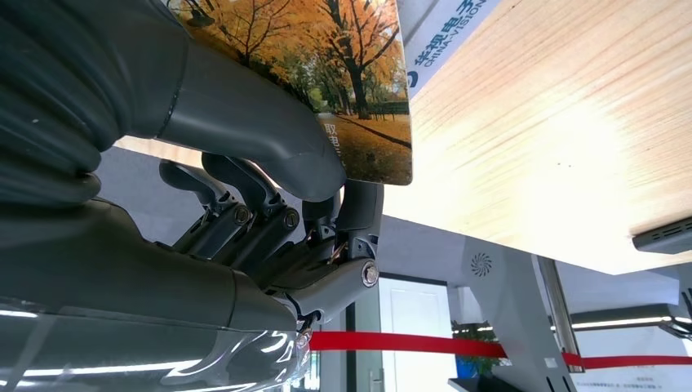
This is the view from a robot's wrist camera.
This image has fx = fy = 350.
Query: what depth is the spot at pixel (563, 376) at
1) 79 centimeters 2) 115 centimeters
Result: 2
